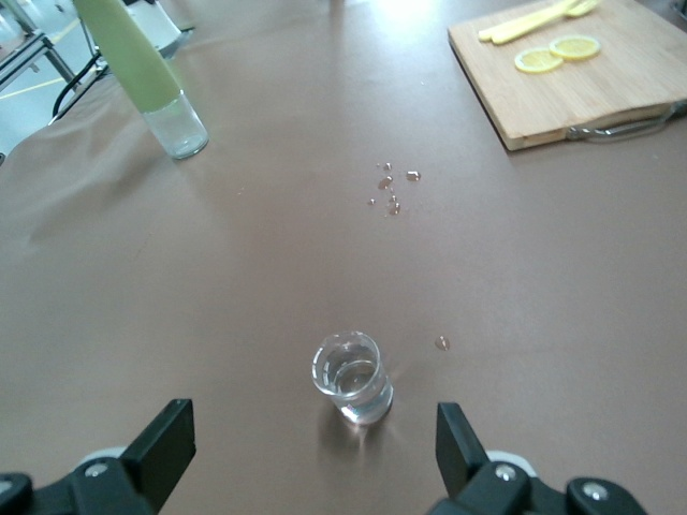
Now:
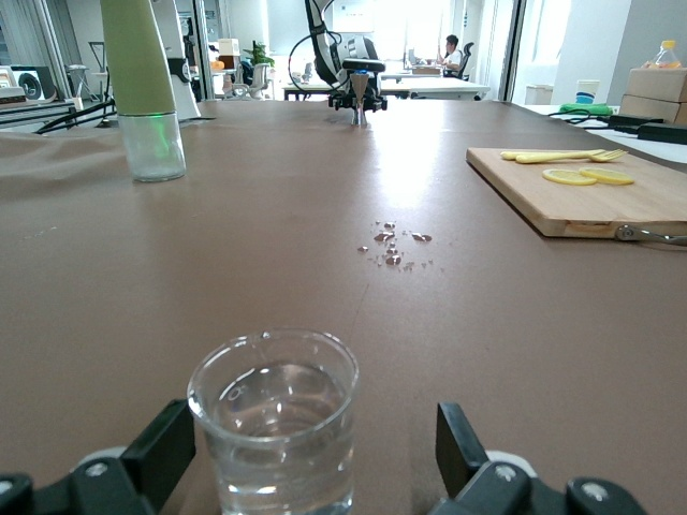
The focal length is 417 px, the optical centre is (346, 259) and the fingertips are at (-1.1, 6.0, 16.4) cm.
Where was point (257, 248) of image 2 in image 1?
[297, 220]
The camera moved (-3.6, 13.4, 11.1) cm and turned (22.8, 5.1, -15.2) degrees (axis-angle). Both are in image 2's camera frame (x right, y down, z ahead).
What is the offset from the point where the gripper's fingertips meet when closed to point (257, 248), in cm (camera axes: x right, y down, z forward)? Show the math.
In image 1: (297, 220)
Lens distortion: small
Corrected for the turn = (297, 220) rotated by (-22.8, -5.1, 15.2) degrees = (246, 371)
Parallax in y = 371 - 248 = 123 px
Pixels from centre = 371 - 259 = 112 px
Depth = (focal length * move down - pixels from centre * move ahead) / parallax = (417 * 13.4 - 112 * 11.1) / 123 = (5587.8 - 1243.2) / 123 = 4344.6 / 123 = 35.3 cm
Right of the camera = (x - centre x) * depth / focal length = (257 - 346) * 35.3 / 417 = -7.5 cm
Down from the camera = (y - centre y) * depth / focal length = (248 - 259) * 35.3 / 417 = -0.9 cm
Offset = (right, down, depth) - fingertips = (-7.5, -0.9, 35.3) - (-1.1, 6.0, 16.4) = (-6.4, -6.9, 18.9) cm
Would the fingertips close on that exact spot? no
